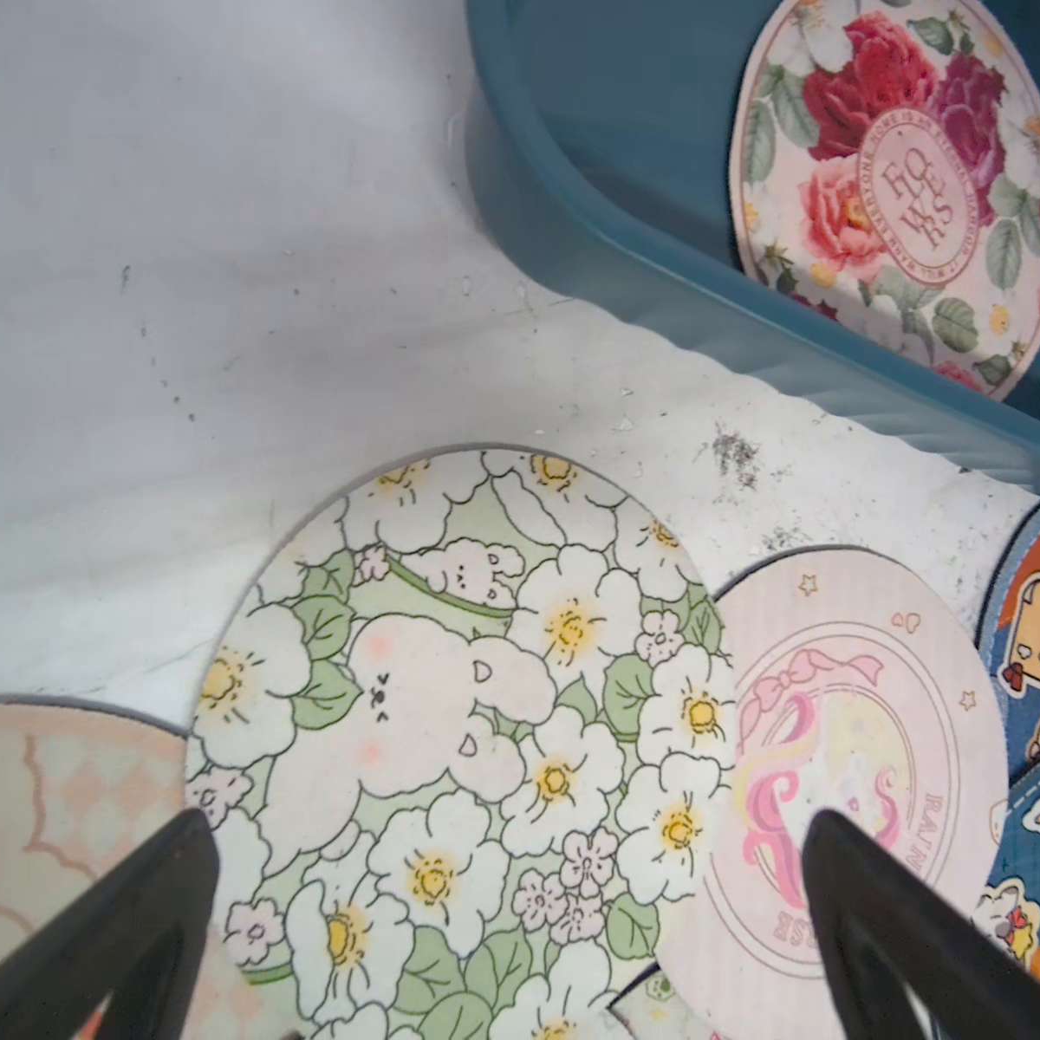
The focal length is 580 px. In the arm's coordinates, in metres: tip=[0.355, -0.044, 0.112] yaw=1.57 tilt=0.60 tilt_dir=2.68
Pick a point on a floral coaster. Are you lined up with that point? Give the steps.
Floral coaster: pixel (458, 763)
Where the gripper would land if lowered straight down: (436, 704)
Error right in the picture ≈ 0.007 m
Error up in the picture ≈ -0.019 m
Picture right, in the arm's axes = (cos(yaw), sin(yaw)) = (cos(1.57), sin(1.57)) = (0.001, 1.000)
Picture up, in the arm's axes = (-sin(yaw), cos(yaw)) = (-1.000, 0.001)
Move = error right · picture right + error up · picture up = 0.007 · (0.001, 1.000) + (-0.019) · (-1.000, 0.001) = (0.019, 0.007) m
Goal = tip + move = (0.355, -0.044) + (0.019, 0.007) = (0.374, -0.037) m
Length of the move = √(0.019² + 0.007²) = 0.02025 m
Lined up (within 0.02 m)? 0.02025 ≥ 0.02, so no
